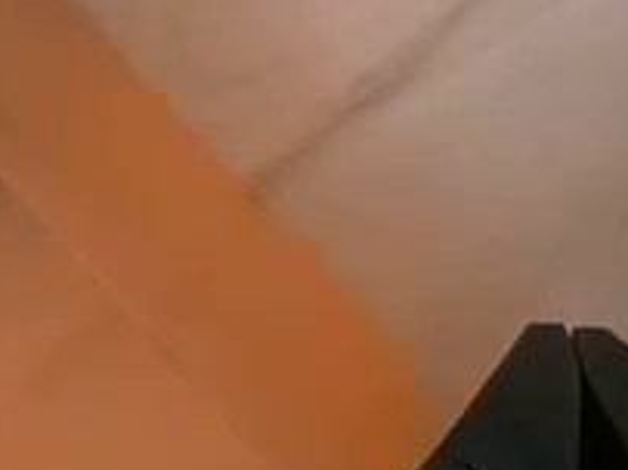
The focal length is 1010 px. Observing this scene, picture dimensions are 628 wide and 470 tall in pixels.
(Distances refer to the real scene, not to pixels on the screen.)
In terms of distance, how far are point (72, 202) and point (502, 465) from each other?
8.3cm

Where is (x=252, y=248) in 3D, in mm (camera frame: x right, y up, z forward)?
(-9, -2, 167)

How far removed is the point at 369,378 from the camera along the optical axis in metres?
0.17

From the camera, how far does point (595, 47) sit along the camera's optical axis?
6.19 inches

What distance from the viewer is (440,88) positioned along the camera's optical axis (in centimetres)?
16.7

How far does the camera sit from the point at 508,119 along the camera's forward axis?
16.4cm

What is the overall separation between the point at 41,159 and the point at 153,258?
0.02 m

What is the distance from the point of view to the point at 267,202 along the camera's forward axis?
18.1 centimetres

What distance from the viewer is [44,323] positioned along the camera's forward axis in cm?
20.1

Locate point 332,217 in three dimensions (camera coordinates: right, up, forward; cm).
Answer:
(0.4, 0.3, 17.8)

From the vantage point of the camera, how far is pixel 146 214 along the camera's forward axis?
15.1cm

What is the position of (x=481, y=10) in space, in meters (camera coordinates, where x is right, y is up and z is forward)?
(0.028, 0.037, 0.163)

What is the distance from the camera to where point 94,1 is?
187 mm

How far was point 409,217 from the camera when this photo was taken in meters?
0.17
